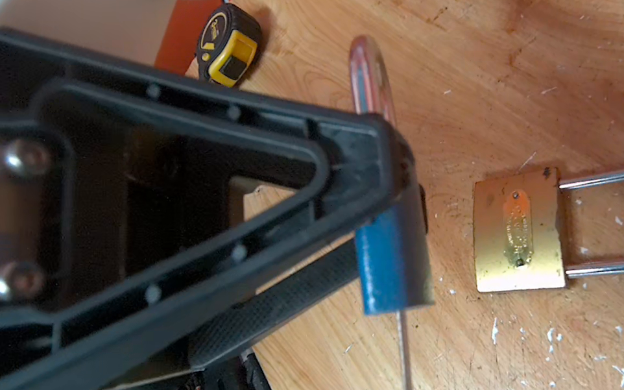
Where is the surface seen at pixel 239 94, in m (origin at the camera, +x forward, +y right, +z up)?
(0.091, -0.013, 0.018)

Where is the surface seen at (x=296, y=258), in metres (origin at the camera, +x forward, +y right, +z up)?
(0.083, -0.002, -0.011)

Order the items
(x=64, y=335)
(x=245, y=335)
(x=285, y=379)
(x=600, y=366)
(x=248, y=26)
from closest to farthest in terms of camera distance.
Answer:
(x=64, y=335)
(x=245, y=335)
(x=600, y=366)
(x=285, y=379)
(x=248, y=26)

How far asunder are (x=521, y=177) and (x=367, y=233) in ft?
0.52

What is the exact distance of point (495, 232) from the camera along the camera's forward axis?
0.21 metres

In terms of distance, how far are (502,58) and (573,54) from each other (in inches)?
1.69

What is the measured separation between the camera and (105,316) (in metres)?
0.09

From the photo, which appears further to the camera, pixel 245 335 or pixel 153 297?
pixel 245 335

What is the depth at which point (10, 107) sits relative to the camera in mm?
95

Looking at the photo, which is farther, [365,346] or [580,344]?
[365,346]

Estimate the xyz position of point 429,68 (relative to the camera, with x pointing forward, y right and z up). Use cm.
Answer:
(28.7, 8.0, 8.0)

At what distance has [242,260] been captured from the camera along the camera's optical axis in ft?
0.27

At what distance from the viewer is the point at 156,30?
0.514 ft

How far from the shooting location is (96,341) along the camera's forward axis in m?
0.08

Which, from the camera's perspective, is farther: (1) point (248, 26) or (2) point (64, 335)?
(1) point (248, 26)

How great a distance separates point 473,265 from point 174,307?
0.18 metres

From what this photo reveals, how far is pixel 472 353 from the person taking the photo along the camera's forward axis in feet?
0.70

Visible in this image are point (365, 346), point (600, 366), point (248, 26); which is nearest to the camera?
point (600, 366)

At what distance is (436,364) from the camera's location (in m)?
0.23

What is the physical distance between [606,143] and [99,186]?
0.21 metres

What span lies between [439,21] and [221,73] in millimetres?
212

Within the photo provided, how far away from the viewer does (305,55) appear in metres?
0.39

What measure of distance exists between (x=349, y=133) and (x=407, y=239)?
0.86 inches
